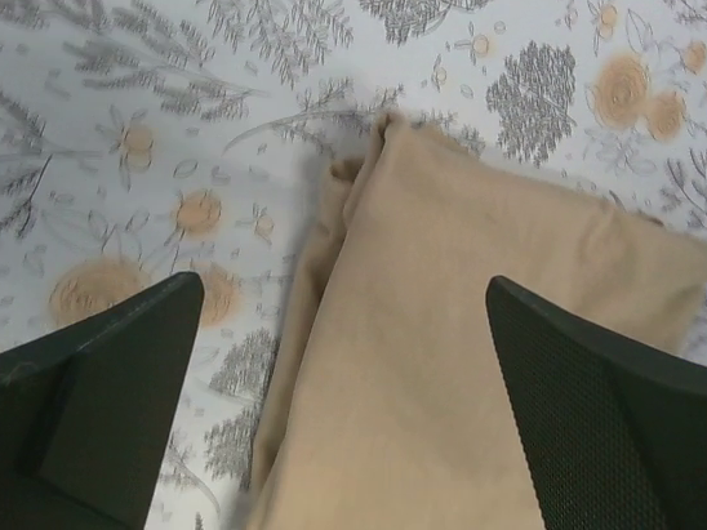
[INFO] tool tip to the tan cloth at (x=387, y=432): 5.2 inches
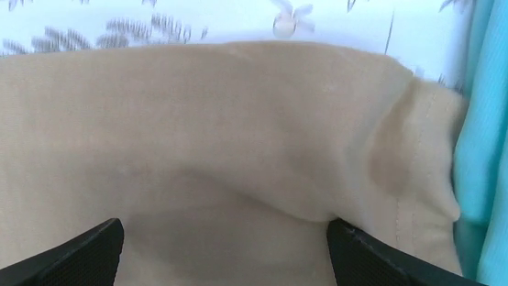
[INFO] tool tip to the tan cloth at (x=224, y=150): 1.3 inches
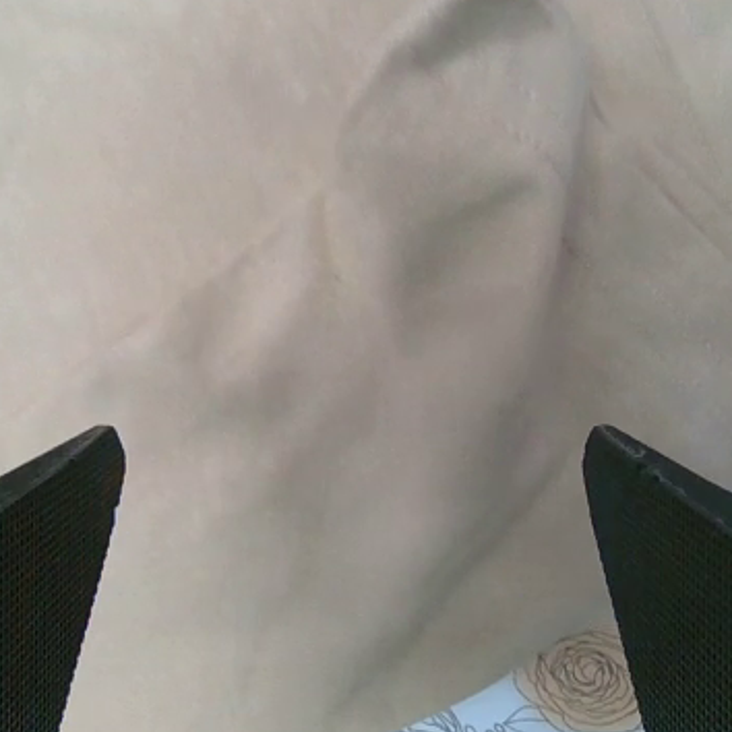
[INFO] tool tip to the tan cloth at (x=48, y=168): 4.4 inches
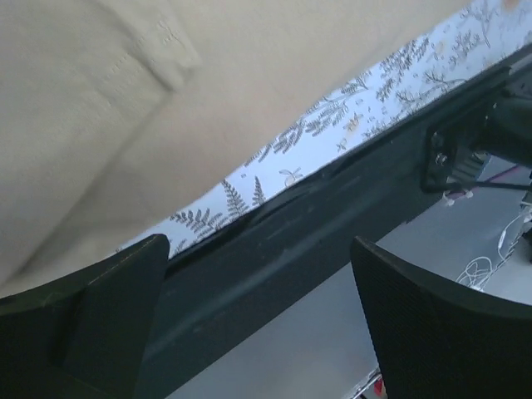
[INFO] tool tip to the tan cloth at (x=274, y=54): 4.1 inches
